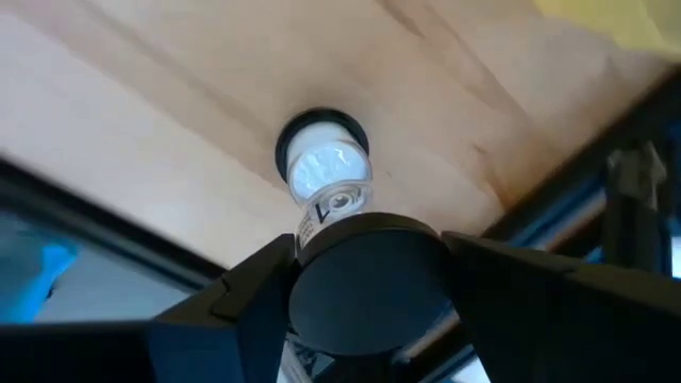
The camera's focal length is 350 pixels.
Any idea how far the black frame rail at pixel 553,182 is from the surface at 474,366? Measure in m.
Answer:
0.148
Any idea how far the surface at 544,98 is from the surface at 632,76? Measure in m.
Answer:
0.049
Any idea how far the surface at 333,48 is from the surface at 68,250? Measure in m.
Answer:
0.183
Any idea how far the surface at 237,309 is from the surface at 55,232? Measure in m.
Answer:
0.186
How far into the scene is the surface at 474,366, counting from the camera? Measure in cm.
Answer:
25.5
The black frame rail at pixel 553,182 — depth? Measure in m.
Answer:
0.202
